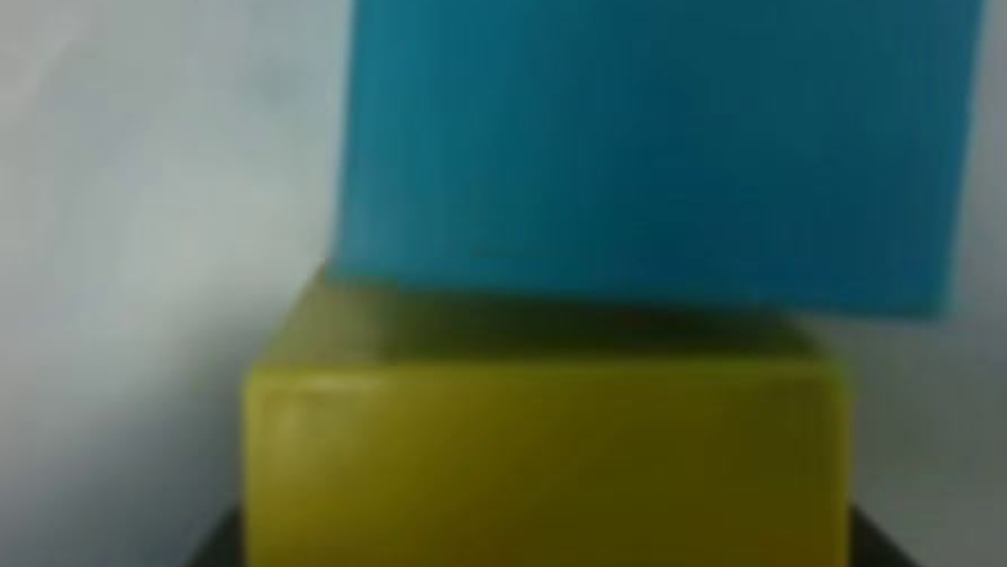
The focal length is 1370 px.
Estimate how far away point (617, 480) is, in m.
0.097
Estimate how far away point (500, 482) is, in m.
0.097
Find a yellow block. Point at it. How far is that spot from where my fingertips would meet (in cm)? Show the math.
Where the fingertips would meet: at (502, 565), depth ≈ 12.0 cm
Yellow block: at (547, 550), depth ≈ 9.8 cm
Ahead = object depth − fingertip depth = 9.8 − 12.0 = -2.2 cm
Right of the fingertips ≈ 0.3 cm
Down from the fingertips ≈ -0.7 cm
Straight-line distance = √(ahead² + right² + down²) = √((-2.2)² + 0.3² + (-0.7)²) = 2.3 cm
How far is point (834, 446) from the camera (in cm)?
9.7
